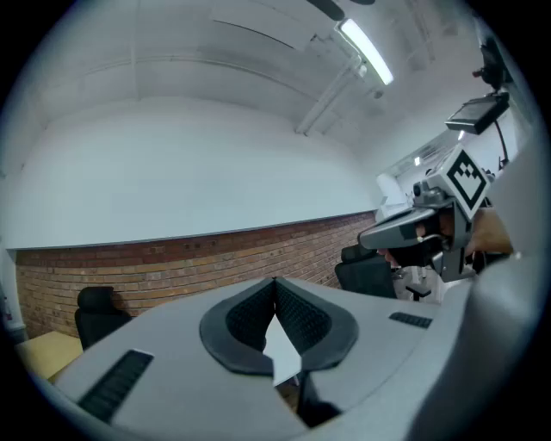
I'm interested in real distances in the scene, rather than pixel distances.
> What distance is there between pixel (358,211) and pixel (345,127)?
6.2 feet
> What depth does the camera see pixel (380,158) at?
7.7 feet
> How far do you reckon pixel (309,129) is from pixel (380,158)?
6.6 feet
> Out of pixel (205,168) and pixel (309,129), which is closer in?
Pixel (205,168)
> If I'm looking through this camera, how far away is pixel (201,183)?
2.8 feet
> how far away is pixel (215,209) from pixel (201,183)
0.8 feet
